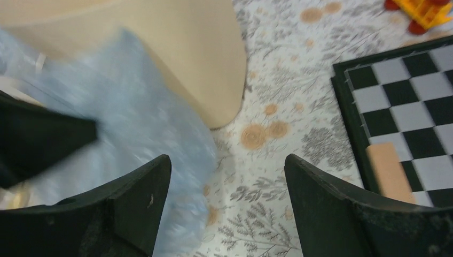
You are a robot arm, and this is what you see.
<question>How far are the tips of the gripper jaws from the bag at (123, 134)? A rough figure will do.</question>
<answer>About 12 cm</answer>
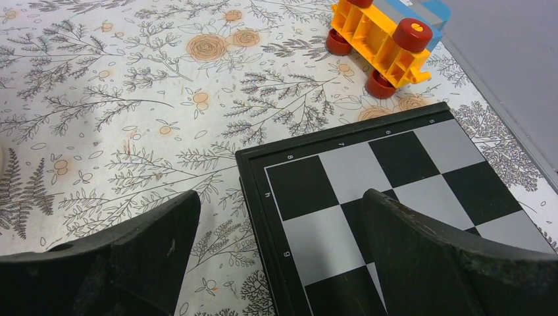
<question>How far are the tips of the gripper jaws from the chessboard at (395, 184)? A rough figure will do.</question>
<answer>About 7 cm</answer>
